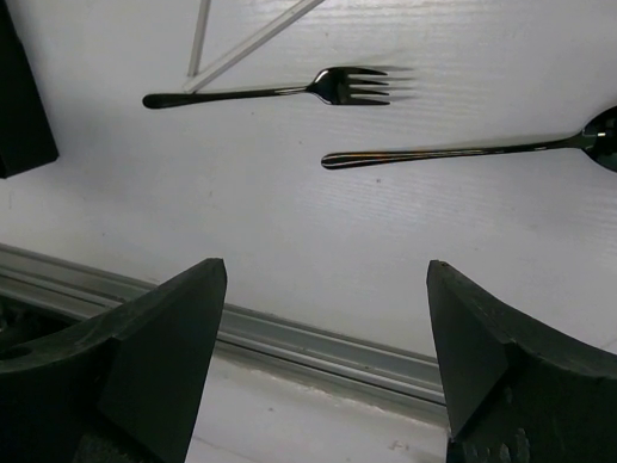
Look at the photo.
(1) Tell me how far it is between the black spoon located at (511,148) and the black fork located at (272,92).
Solution: They're about 15.5 cm apart.
(2) Tell me how far it is between the surface at (236,443) and the surface at (500,409).
Solution: They're about 50.1 cm apart.
(3) Tell me how far it is between the surface at (364,264) and the surface at (187,48).
Solution: They're about 19.8 cm apart.
(4) Tell me how far it is between the surface at (511,181) and the surface at (34,20).
Solution: They're about 39.4 cm apart.
